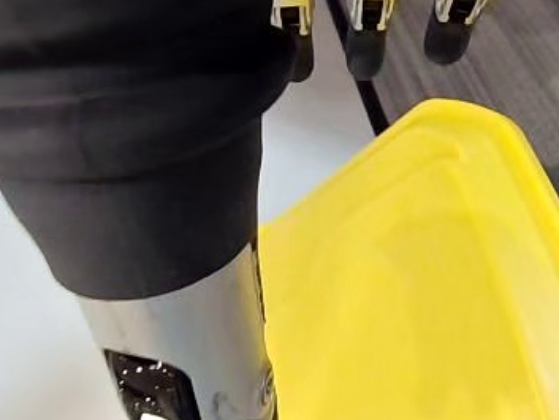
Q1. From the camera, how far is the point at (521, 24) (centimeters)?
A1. 75.4

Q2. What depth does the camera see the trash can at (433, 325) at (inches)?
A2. 13.0

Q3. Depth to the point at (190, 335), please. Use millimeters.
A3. 65

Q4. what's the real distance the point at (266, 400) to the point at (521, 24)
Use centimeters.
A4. 85.2

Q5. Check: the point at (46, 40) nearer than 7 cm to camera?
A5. yes

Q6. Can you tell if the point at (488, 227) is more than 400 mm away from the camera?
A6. no

